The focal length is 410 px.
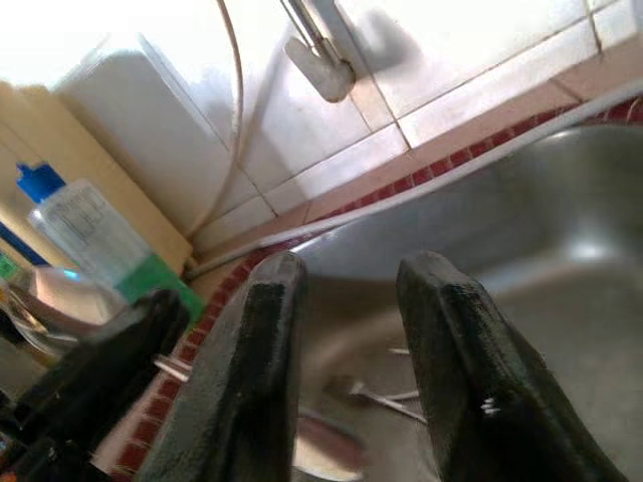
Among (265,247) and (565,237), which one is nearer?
(565,237)

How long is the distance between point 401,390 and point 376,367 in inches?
1.67

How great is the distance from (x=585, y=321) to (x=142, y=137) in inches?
20.09

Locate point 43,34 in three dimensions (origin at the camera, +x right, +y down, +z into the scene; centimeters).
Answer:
(-31.1, -22.4, 45.2)

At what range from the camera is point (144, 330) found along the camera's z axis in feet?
0.569

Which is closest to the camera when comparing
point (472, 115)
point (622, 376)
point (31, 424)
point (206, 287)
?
point (31, 424)

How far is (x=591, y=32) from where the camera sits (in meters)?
0.360

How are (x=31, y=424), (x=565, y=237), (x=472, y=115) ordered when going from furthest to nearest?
(x=472, y=115) > (x=565, y=237) > (x=31, y=424)

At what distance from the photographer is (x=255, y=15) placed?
39.7 centimetres

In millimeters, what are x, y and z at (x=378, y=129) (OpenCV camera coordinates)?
(63, -115, 440)

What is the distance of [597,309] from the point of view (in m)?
0.340

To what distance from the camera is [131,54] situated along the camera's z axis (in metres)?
0.446

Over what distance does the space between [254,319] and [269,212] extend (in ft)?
1.496

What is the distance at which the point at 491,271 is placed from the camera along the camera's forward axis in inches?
15.83

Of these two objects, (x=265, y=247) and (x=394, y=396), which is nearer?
(x=394, y=396)

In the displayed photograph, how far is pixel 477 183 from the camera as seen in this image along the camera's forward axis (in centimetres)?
35.5

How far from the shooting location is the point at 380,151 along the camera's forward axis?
0.451 m

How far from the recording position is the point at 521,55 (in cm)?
37.8

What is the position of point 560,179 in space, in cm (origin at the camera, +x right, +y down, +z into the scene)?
(19.9, -4.5, 33.2)

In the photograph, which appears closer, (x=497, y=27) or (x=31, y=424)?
(x=31, y=424)

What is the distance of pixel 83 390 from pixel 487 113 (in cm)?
40.0

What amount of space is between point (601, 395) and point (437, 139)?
269 mm

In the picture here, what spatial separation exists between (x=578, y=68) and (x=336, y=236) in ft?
0.891
